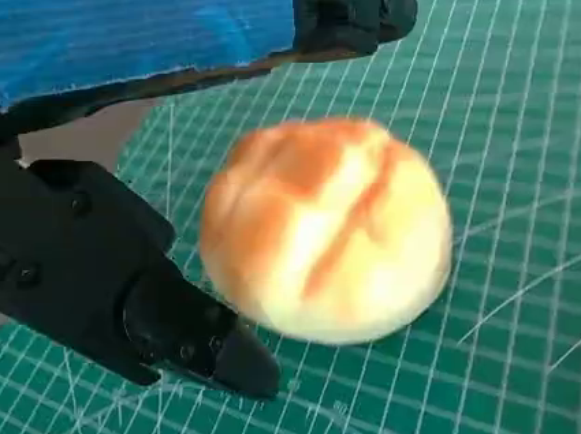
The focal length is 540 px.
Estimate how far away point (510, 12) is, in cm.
24.2
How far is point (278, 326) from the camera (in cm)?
15.3
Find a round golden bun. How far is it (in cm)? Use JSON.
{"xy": [326, 229], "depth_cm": 14.6}
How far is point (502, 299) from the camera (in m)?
0.164
